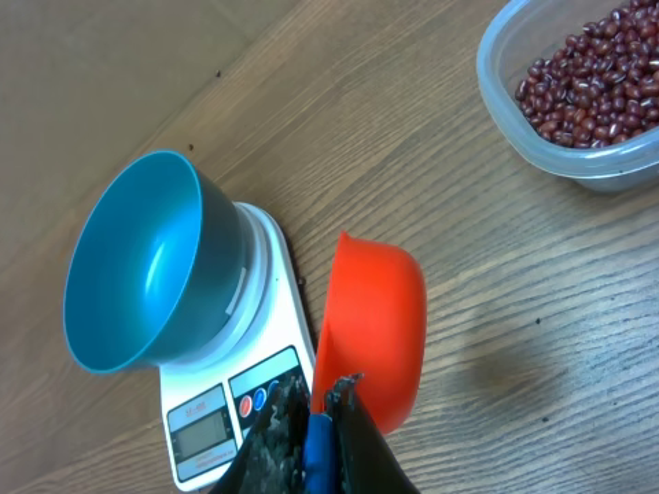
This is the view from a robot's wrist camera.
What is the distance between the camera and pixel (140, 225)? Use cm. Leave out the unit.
39.0
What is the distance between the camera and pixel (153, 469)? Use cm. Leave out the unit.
38.6
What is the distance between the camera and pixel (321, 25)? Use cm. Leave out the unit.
44.8
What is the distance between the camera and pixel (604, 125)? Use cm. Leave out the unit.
21.5
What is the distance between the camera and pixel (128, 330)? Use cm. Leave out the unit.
37.0
